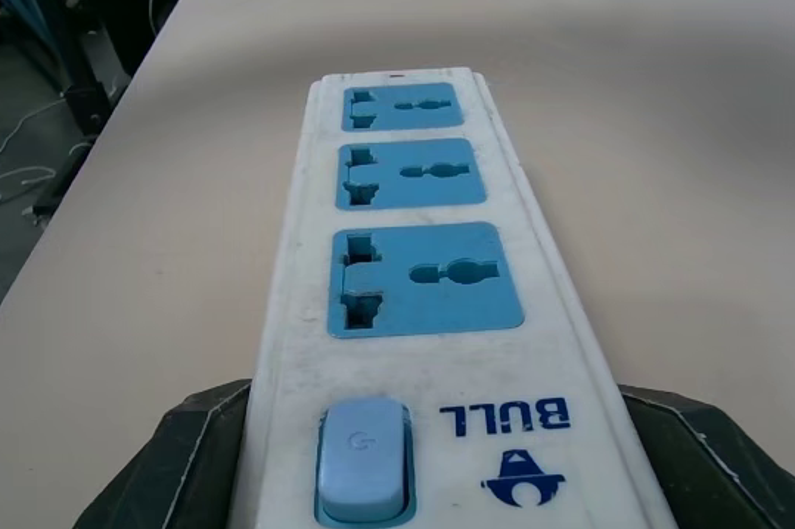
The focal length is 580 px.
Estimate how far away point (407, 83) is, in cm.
16.6
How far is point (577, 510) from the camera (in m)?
0.07
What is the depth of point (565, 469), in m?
0.07
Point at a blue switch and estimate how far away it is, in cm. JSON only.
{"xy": [363, 485], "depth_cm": 6.8}
